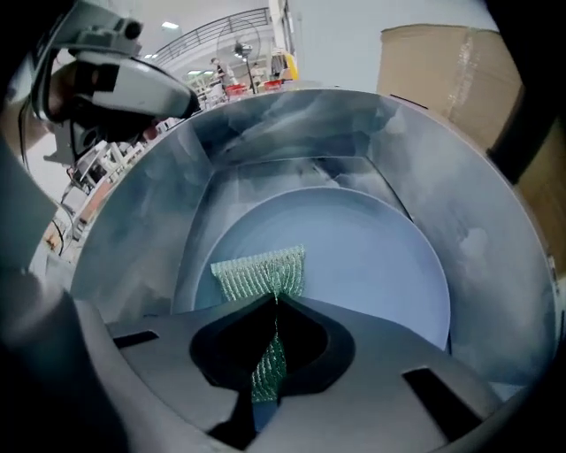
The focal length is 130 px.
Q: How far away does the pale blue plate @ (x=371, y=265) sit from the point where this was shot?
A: 12.6 centimeters.
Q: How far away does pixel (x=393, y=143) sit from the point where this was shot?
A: 15.7 centimeters.
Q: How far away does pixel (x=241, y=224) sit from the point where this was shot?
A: 14.3 centimeters.
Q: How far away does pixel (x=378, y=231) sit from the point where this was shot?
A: 14.2 centimeters.
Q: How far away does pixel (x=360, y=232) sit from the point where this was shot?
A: 14.6 centimeters.
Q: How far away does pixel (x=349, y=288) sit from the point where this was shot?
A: 11.9 centimeters.
